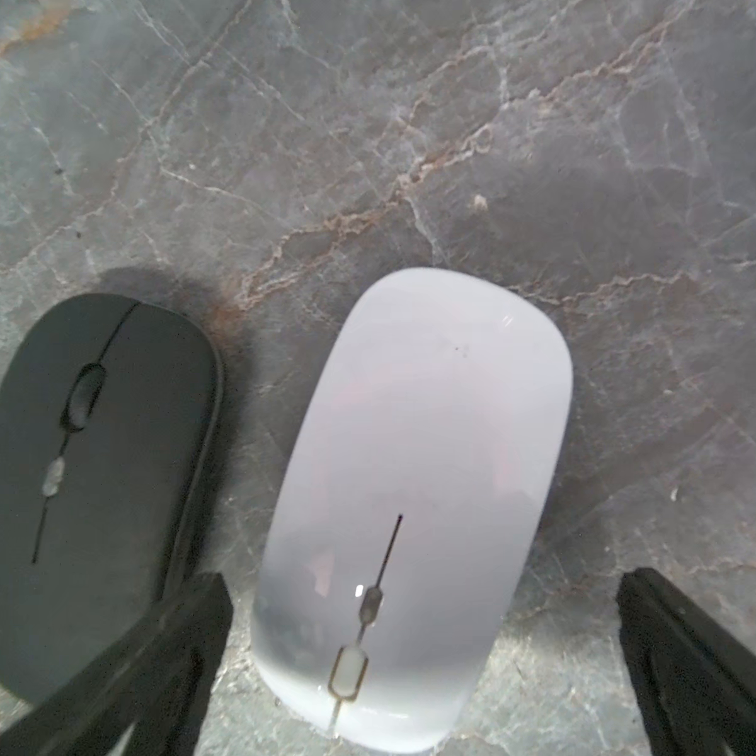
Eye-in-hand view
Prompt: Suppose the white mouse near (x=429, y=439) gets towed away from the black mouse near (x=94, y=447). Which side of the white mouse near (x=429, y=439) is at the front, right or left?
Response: right

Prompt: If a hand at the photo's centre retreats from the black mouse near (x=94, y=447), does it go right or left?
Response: right

